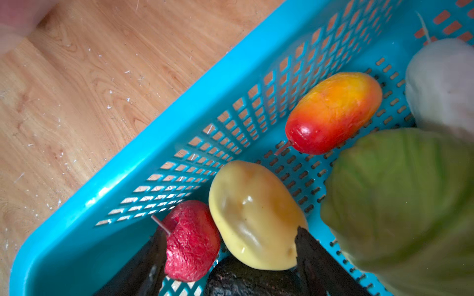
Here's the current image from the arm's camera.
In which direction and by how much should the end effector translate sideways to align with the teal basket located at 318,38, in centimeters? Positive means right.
5.0

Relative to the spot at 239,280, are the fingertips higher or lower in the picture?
Higher

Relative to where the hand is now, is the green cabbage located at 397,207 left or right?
right

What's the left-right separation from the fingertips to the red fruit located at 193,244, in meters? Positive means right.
-0.027

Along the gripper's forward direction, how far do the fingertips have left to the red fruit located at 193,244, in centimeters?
1.9

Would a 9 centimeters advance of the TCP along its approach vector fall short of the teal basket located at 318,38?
No

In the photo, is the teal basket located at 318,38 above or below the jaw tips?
Above

